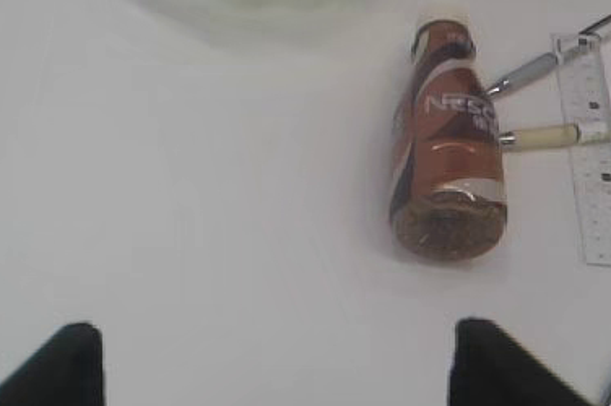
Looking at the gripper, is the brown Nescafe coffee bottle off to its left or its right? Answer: right
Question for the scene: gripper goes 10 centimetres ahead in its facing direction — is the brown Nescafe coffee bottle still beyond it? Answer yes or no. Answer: Yes
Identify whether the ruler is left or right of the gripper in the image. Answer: right
